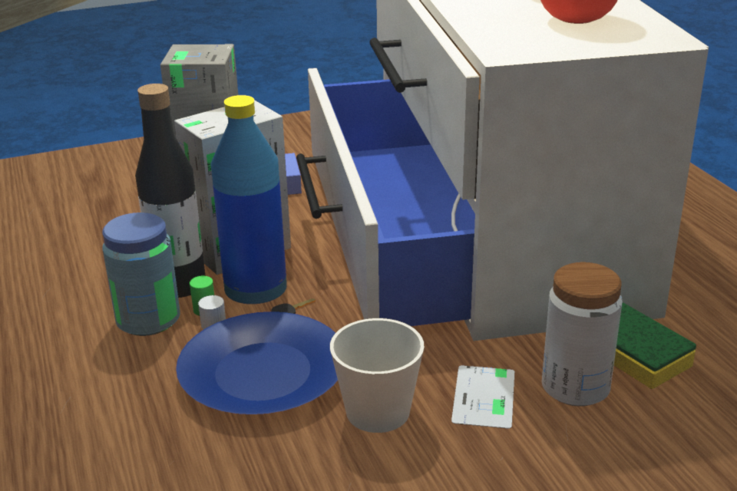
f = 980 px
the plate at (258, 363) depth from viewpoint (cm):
96.4
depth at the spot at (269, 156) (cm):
100.1
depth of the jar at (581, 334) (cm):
85.8
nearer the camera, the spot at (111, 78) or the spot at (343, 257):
spot at (343, 257)
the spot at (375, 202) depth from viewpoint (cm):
123.0
